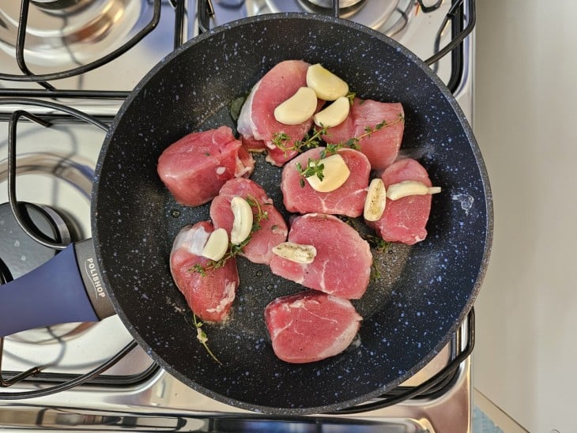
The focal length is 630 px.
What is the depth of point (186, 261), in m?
0.437
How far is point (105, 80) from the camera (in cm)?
44.5
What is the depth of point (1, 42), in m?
0.449
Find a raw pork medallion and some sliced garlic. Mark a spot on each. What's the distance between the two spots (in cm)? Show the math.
Raw pork medallion: pixel (264, 111), depth: about 43.9 cm
Sliced garlic: pixel (409, 190), depth: about 43.2 cm
Gap in the image plane: about 11.4 cm
Depth gap = 43.9 - 43.2 = 0.7 cm
Total distance = sqrt(gap in the image plane^2 + depth gap^2) = sqrt(11.4^2 + 0.7^2) = 11.4 cm
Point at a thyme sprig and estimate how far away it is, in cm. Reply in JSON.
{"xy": [335, 148], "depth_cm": 43.5}
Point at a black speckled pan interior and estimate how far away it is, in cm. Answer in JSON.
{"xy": [405, 270], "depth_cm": 46.5}
